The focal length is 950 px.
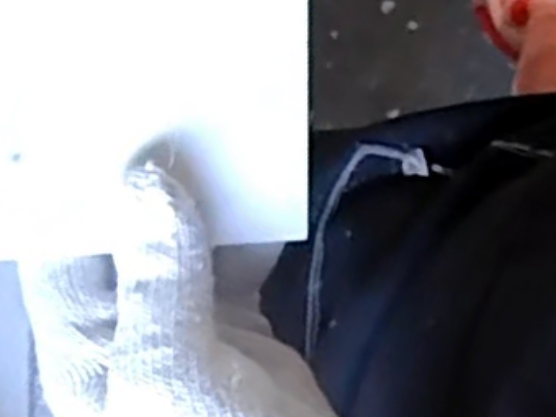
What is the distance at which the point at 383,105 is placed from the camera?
1.264 m

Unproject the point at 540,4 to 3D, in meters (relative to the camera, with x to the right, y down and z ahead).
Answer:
(0.160, -0.125, 0.587)

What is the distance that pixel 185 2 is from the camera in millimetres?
272

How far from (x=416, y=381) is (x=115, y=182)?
171 mm

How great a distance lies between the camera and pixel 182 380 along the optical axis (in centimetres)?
26.0

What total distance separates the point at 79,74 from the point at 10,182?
37mm

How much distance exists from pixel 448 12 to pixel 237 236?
1041 millimetres

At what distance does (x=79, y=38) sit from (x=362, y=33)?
1.035 metres

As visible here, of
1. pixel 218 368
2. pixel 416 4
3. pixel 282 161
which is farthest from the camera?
pixel 416 4

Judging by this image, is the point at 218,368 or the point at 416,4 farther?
the point at 416,4

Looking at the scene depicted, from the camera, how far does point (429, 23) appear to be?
1274 millimetres

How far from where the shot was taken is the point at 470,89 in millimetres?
1279

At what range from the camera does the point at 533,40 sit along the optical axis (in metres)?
0.581

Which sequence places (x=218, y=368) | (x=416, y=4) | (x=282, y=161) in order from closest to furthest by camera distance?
(x=218, y=368) → (x=282, y=161) → (x=416, y=4)

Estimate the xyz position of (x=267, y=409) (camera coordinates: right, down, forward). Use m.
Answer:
(-0.003, 0.057, 0.270)

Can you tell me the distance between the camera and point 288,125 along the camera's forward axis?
0.947ft

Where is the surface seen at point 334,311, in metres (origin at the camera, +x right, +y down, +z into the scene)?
(0.026, 0.048, 0.445)

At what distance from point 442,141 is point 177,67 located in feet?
0.733

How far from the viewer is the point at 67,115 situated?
27.2 cm

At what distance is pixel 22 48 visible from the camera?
0.264m

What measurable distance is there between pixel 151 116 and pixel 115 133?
0.038 ft

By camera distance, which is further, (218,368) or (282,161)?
(282,161)
